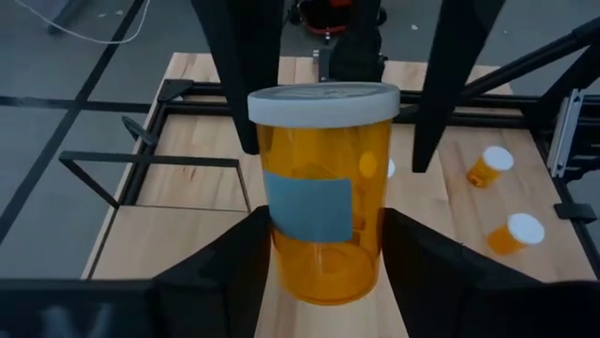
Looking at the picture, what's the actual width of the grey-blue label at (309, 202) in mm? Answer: 26 mm
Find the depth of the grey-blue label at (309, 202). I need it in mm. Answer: 87 mm
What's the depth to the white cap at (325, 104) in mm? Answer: 75 mm
